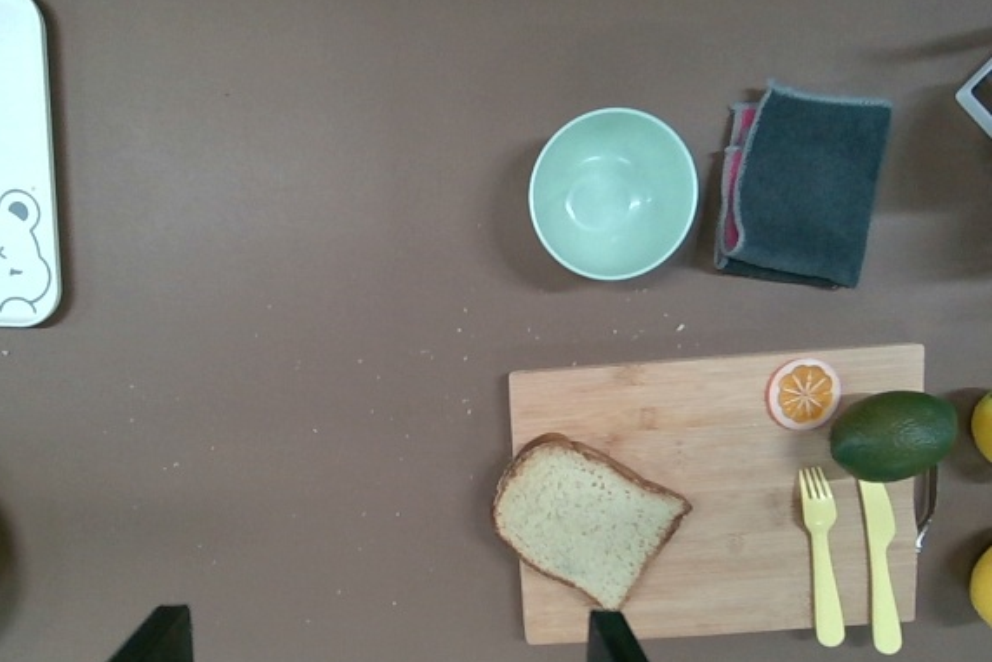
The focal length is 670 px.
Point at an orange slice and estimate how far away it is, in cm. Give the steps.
Location: (805, 388)
Edge pixels: (768, 394), (839, 394)
Size in the image = 839 − 768 = 71 px
Physical size ≈ 5.6 cm
Depth = focal length × physical size ÷ size in the image = 670 × 5.6 ÷ 71 = 52.8 cm
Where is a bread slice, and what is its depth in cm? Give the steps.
Location: (577, 513)
Edge pixels: (504, 474), (652, 557)
Size in the image = √((652 − 504)² + (557 − 474)²) = 170 px
Physical size ≈ 14.0 cm
Depth = focal length × physical size ÷ size in the image = 670 × 14.0 ÷ 170 = 55.2 cm
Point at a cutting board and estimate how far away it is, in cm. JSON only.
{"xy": [688, 423], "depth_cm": 54.4}
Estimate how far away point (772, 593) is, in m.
0.564
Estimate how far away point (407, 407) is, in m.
0.565
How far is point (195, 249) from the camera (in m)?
0.550
